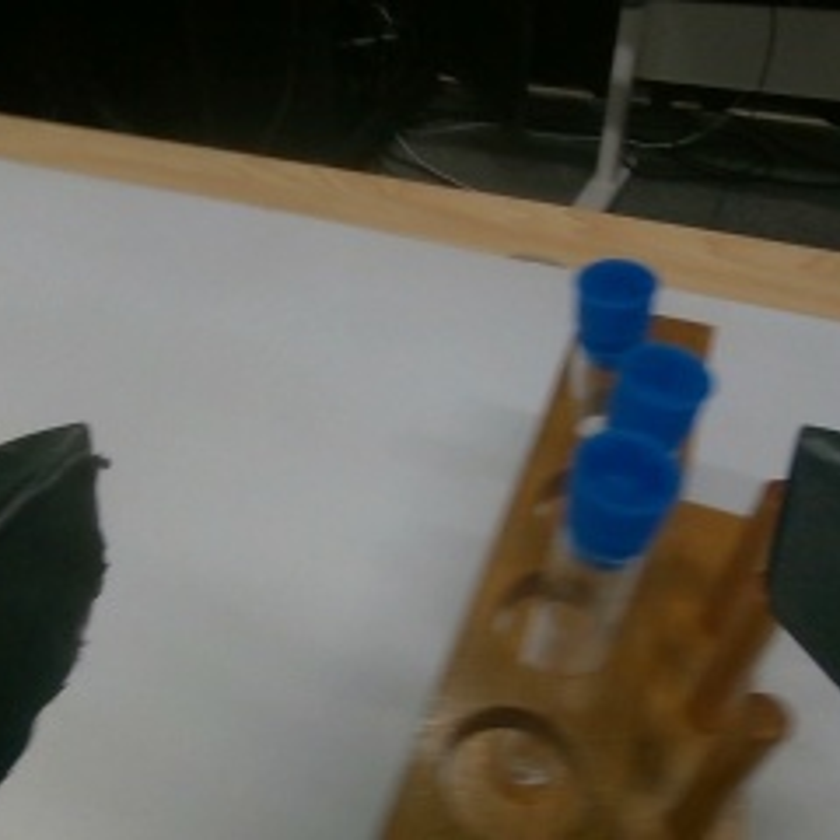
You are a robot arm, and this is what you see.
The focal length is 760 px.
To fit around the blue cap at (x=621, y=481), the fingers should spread 1.4 cm.
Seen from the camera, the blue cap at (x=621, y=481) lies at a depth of 11.6 cm.
